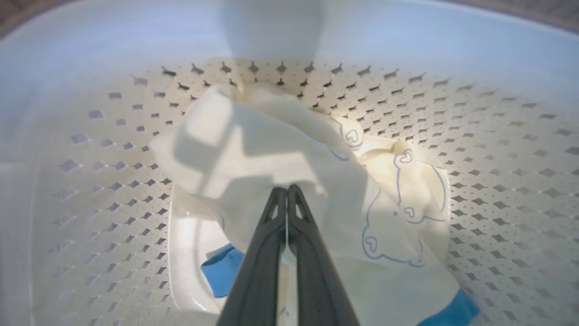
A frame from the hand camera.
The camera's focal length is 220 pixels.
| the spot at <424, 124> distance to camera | 14 cm. |
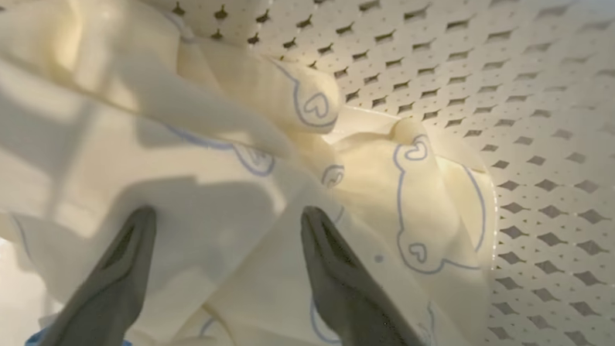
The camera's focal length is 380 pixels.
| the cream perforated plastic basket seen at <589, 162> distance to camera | 13 cm. |
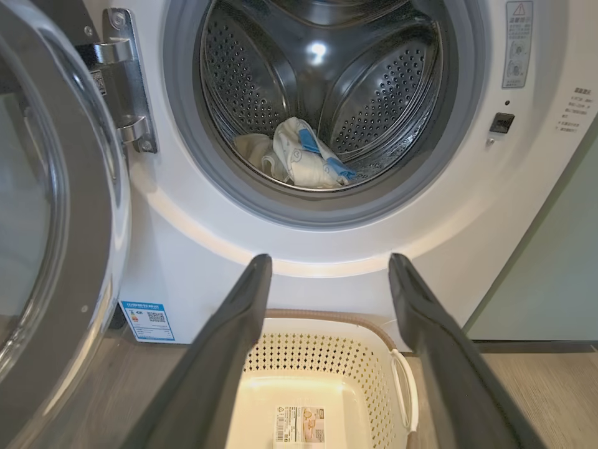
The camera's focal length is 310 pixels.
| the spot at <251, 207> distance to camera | 40 cm. |
